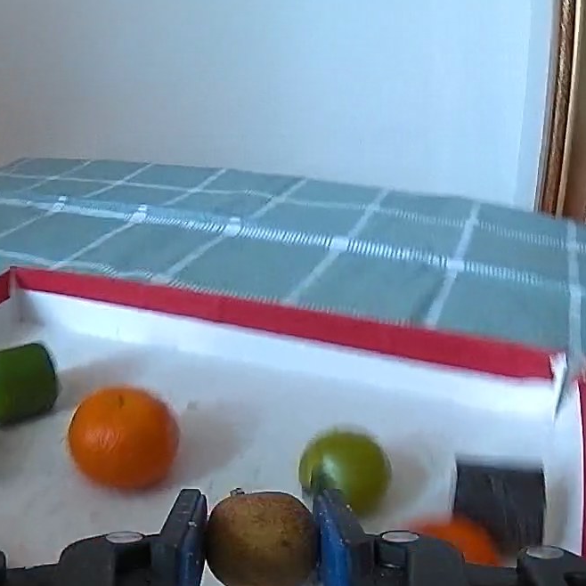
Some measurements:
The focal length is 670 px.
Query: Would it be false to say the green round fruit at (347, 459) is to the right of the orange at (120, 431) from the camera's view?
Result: No
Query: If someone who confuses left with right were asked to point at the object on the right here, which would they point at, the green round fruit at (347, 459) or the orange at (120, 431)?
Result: The orange
